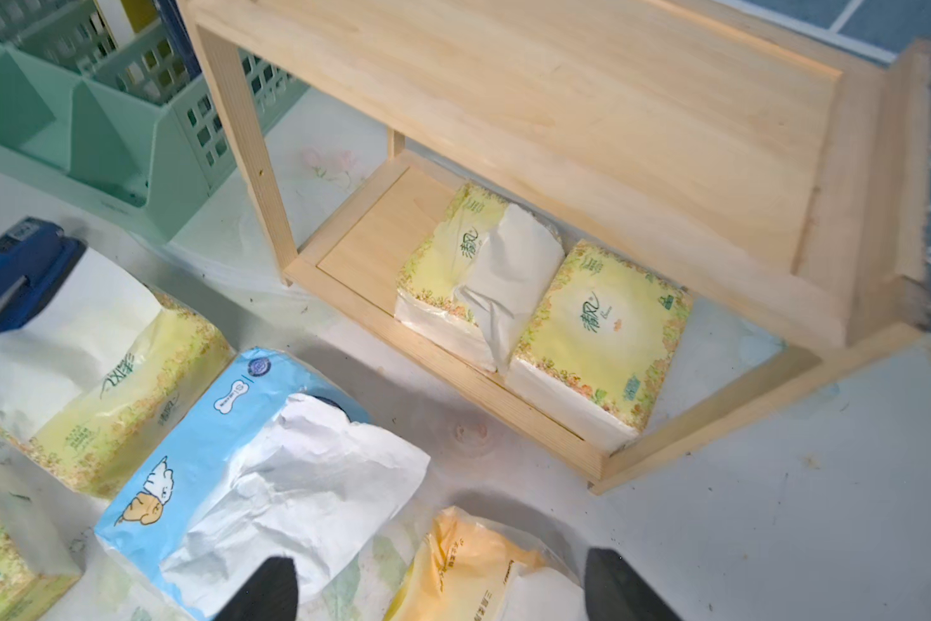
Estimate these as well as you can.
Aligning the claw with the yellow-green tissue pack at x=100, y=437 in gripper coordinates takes 8.3 inches left and 3.6 inches down.
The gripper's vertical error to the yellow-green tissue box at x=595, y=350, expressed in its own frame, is 2.3 inches down.
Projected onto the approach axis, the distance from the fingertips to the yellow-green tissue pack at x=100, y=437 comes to 5.8 inches.
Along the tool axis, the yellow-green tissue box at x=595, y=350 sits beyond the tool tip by 7.7 inches.
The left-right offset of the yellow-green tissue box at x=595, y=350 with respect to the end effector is 4.4 inches right.
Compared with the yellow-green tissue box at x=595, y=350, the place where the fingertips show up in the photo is lower.
